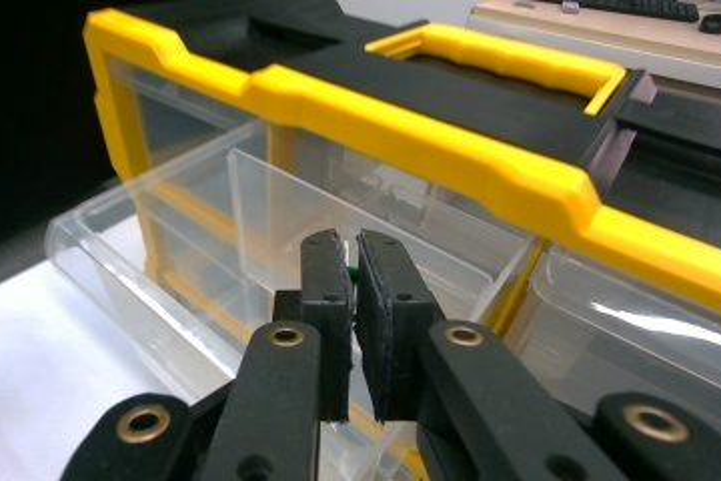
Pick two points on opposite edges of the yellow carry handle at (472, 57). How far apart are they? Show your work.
Actual span: about 11.4 cm
Edges: (388, 36), (616, 93)
Apparent span = sqrt((616 - 388)^2 + (93 - 36)^2) = 235 px
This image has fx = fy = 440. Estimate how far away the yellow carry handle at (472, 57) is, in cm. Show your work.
Depth = focal length * actual span / apparent span = 440 * 11.4 / 235 = 21.3 cm
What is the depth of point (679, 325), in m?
0.122
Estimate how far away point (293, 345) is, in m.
0.069
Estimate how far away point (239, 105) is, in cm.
19.2
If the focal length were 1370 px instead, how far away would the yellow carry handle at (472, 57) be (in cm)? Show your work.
Depth = focal length * actual span / apparent span = 1370 * 11.4 / 235 = 66.5 cm
